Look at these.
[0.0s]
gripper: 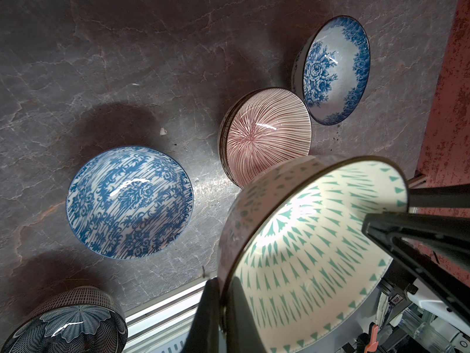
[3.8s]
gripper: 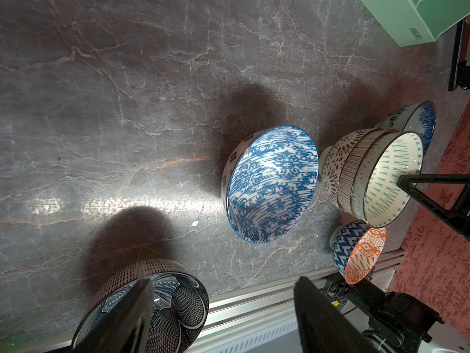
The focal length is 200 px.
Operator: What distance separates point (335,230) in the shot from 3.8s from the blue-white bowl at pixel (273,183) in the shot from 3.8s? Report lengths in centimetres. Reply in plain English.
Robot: A string stretched from point (335,230) in the shot from 3.8s to the blue-white bowl at pixel (273,183) in the shot from 3.8s would measure 22.8 centimeters.
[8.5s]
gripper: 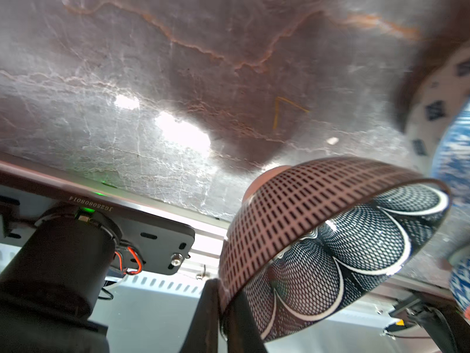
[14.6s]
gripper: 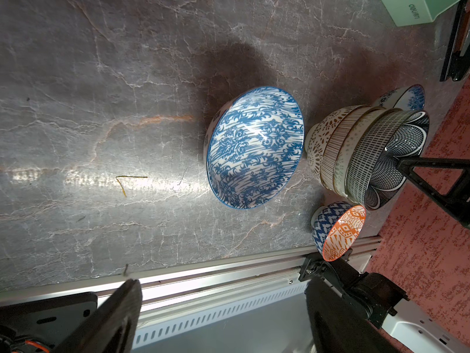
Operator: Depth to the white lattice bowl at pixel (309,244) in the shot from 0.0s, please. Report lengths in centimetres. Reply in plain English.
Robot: From the lens, the white lattice bowl at pixel (309,244) in the shot from 0.0s is about 15.5 centimeters away.
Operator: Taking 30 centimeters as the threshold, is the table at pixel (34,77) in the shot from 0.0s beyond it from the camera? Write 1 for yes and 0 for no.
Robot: 0
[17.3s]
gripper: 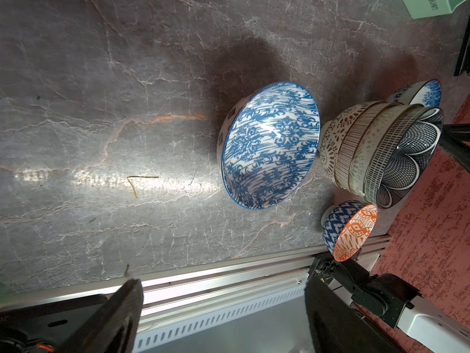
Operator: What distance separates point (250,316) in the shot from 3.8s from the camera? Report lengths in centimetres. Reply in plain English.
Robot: The range from the camera to point (250,316) in the shot from 3.8s is 34.8 centimeters.
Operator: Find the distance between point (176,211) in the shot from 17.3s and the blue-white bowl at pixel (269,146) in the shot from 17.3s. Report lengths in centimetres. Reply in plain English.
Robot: The direct distance between point (176,211) in the shot from 17.3s and the blue-white bowl at pixel (269,146) in the shot from 17.3s works out to 13.2 centimeters.
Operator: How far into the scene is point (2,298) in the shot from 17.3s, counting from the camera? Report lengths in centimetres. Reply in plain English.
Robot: Point (2,298) in the shot from 17.3s is at a depth of 16.5 centimeters.
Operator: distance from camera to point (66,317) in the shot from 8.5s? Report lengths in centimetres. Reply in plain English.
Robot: The distance from the camera to point (66,317) in the shot from 8.5s comes out to 12.0 centimeters.
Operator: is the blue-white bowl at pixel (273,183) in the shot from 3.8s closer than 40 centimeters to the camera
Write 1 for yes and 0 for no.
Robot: 1
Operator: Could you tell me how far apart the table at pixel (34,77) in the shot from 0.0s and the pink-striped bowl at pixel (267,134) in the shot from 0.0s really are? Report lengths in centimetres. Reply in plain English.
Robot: The Euclidean distance from the table at pixel (34,77) in the shot from 0.0s to the pink-striped bowl at pixel (267,134) in the shot from 0.0s measures 25.3 centimeters.
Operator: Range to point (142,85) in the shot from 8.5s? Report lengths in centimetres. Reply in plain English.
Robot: Looking through the camera, point (142,85) in the shot from 8.5s is about 12.5 centimeters away.
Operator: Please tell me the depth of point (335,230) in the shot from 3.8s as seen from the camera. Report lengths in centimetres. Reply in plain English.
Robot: The z-distance from the camera to point (335,230) in the shot from 3.8s is 40.1 centimeters.
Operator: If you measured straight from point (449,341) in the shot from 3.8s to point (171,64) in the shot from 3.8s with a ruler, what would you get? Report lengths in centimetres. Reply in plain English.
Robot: Measured in 3D, the distance from point (449,341) in the shot from 3.8s to point (171,64) in the shot from 3.8s is 56.1 centimeters.
